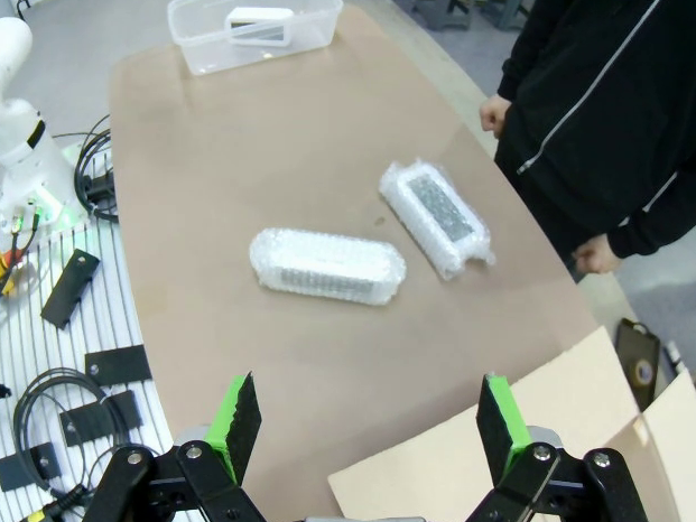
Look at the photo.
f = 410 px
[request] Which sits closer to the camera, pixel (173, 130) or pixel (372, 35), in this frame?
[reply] pixel (173, 130)
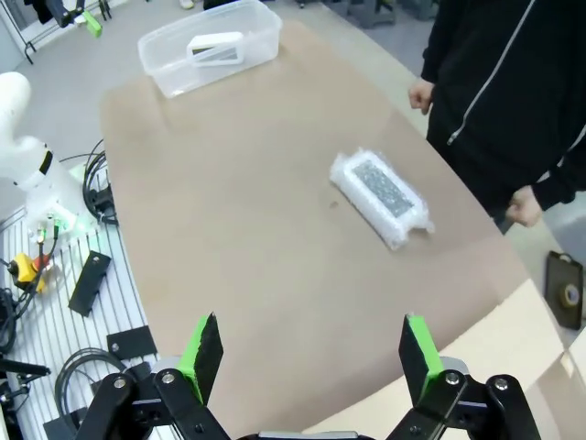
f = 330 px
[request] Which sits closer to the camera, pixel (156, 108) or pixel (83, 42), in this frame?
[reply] pixel (156, 108)
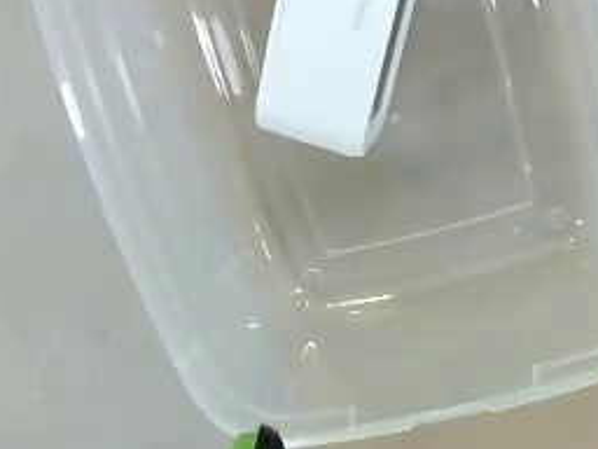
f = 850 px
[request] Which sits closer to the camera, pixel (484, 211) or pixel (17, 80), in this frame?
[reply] pixel (484, 211)
